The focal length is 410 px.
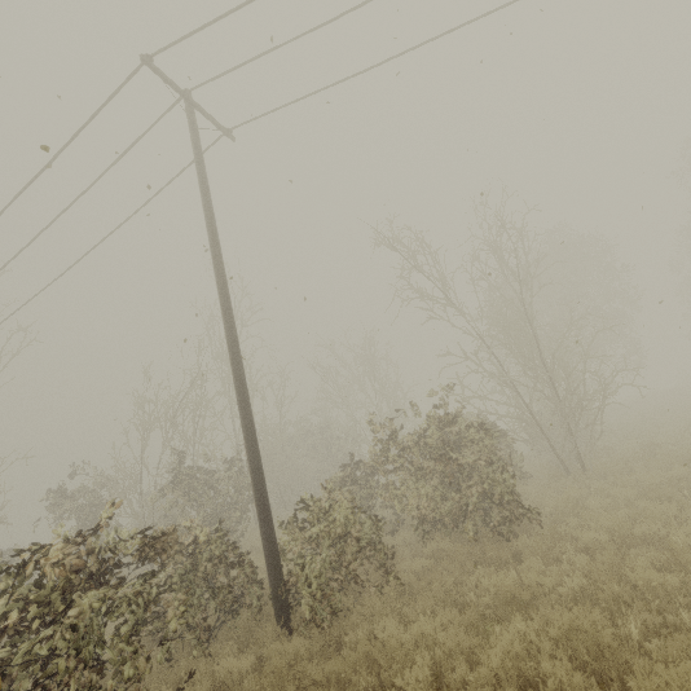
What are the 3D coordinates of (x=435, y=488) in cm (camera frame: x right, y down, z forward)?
(230, 365, 1041)

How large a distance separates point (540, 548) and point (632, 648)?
3.49m

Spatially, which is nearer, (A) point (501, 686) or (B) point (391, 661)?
(A) point (501, 686)

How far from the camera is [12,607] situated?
5.10 m

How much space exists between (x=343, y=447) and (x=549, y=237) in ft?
74.8

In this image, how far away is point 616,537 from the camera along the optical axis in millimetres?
7680

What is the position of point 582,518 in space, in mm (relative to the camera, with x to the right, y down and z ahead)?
(5151, 3754, 8754)

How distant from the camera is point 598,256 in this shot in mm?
29791

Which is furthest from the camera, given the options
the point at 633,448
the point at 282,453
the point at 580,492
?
the point at 282,453

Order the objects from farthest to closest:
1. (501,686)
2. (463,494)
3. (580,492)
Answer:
1. (580,492)
2. (463,494)
3. (501,686)

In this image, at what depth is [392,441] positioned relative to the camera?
10.7 m

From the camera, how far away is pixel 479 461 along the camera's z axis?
9.39m

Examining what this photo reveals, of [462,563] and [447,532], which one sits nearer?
[462,563]

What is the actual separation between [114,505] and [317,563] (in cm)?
345

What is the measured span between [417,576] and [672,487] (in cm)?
595

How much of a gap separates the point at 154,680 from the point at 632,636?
23.1 ft

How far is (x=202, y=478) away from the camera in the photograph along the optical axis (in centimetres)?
1585

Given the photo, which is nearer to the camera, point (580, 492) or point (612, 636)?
point (612, 636)

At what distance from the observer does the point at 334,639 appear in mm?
6605

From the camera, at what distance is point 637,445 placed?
15608mm

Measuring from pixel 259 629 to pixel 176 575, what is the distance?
2.02 meters

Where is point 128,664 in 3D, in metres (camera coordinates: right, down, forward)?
(-2.46, 3.65, 4.77)

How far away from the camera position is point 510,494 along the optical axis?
29.0 ft
